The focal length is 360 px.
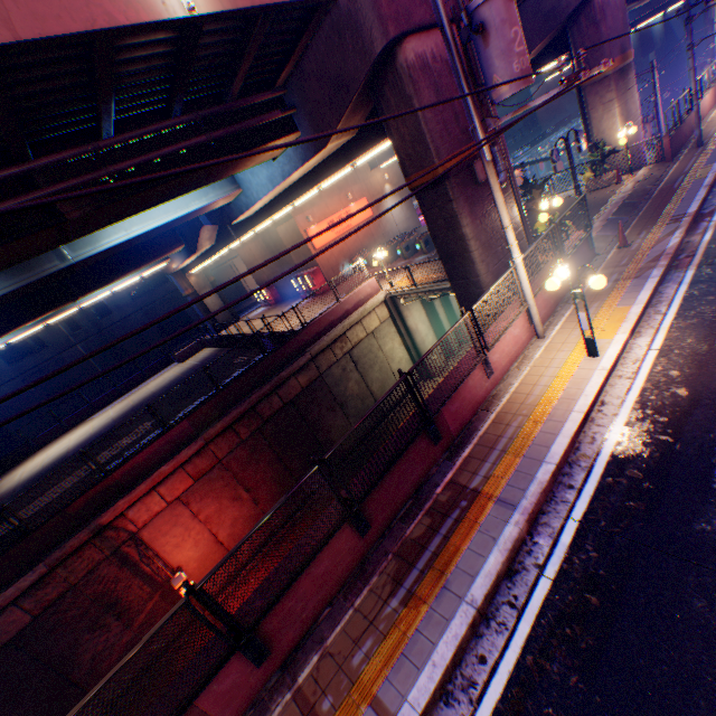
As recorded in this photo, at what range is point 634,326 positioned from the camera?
8.51m

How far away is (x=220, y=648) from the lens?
476 centimetres

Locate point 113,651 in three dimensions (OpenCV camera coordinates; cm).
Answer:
(-898, 1079, 1315)

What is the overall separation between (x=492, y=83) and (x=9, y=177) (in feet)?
32.0

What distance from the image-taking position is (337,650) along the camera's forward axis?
210 inches

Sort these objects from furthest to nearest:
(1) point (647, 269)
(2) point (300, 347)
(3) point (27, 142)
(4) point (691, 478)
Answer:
1. (2) point (300, 347)
2. (1) point (647, 269)
3. (3) point (27, 142)
4. (4) point (691, 478)

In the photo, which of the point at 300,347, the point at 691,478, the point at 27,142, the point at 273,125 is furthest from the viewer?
the point at 300,347

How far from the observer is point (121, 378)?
4156cm

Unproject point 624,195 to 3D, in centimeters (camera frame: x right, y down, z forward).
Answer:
(1135, -693, 1523)

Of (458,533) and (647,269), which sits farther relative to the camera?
(647,269)

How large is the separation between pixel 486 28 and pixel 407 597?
31.4ft

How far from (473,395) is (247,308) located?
136 ft

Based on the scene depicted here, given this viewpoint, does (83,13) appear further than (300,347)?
No

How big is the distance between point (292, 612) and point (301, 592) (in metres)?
0.30

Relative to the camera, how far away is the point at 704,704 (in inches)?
139

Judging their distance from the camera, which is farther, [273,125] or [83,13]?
[273,125]

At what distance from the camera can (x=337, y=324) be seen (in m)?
18.8

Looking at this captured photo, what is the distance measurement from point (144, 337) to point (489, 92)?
44.4m

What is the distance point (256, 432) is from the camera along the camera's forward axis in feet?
53.1

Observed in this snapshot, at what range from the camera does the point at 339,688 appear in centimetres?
491

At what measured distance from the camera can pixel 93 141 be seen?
330 inches

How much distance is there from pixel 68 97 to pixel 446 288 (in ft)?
47.4

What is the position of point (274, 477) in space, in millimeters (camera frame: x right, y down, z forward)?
(-3903, 5580, 16766)
